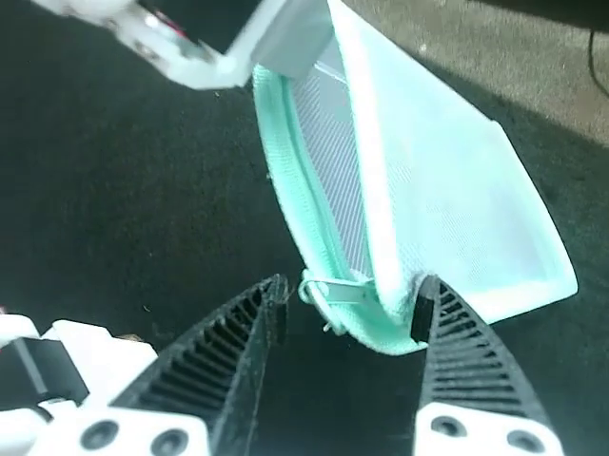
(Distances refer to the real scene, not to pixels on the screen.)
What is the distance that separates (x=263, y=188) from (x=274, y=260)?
6.4cm

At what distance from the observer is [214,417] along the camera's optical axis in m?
0.08

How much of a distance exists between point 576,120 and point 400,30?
6.39 inches

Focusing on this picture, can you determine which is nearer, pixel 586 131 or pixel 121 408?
pixel 121 408

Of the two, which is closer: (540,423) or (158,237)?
(540,423)

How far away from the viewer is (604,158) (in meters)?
0.30

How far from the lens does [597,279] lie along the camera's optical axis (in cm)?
27.7

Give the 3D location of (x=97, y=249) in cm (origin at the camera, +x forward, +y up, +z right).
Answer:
(37.2, -2.4, -17.2)

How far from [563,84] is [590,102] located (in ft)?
0.08

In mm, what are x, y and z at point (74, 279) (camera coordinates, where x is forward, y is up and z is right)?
(368, -49, -190)

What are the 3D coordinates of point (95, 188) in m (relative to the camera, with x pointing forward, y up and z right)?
(0.393, 0.030, -0.184)

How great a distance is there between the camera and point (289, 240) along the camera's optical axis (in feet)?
1.09

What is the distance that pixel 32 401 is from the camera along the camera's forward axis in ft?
0.57

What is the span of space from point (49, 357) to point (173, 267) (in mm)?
152

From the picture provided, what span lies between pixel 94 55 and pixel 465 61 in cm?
37.2

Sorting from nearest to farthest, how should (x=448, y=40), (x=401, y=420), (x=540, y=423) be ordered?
(x=540, y=423) → (x=401, y=420) → (x=448, y=40)

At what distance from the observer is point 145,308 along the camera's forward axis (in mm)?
338

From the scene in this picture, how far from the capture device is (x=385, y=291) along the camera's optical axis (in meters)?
0.13

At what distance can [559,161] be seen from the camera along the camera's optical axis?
1.015 ft

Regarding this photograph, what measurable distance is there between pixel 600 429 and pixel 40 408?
11.48 inches

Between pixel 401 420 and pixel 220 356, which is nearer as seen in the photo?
pixel 220 356

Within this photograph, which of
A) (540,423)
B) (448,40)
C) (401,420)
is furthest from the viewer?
(448,40)

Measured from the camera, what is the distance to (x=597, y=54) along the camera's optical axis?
33.2 centimetres
